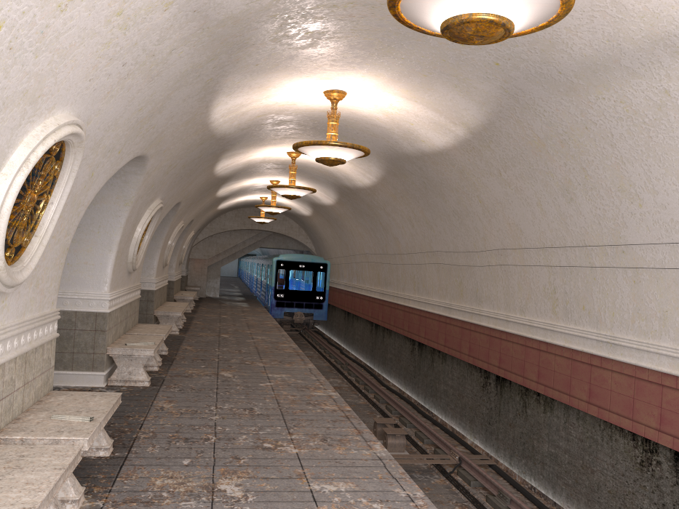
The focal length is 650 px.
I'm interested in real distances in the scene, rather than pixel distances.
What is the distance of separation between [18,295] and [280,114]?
18.2 feet

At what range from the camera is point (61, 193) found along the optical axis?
4700mm

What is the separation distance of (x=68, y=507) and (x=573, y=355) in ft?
18.6

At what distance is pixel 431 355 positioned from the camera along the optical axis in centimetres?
1295

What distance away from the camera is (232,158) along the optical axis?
12.4m

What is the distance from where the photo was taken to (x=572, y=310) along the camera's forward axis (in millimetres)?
7673

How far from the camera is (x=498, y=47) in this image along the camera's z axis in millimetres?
5851

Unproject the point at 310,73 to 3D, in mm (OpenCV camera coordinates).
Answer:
(-333, -2079, 7418)

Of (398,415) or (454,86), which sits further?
(398,415)

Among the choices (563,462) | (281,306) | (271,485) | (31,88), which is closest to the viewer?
(31,88)

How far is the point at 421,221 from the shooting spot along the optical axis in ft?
40.6

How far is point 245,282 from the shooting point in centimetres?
4811

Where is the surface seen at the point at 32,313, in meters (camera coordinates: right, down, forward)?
(-2.40, 0.46, 5.05)

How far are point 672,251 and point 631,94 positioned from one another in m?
1.54

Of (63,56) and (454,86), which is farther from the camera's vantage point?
(454,86)

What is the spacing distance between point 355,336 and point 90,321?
41.0 feet

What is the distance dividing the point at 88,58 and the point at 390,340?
1303 centimetres

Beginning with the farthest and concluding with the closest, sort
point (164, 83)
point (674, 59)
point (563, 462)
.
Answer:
point (563, 462), point (164, 83), point (674, 59)

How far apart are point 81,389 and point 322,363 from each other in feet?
36.9

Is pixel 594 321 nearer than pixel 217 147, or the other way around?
pixel 594 321

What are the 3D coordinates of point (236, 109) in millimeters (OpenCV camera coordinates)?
(-1314, -1846, 8241)

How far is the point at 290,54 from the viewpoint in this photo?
6.59 metres

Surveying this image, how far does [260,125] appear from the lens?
9966 mm
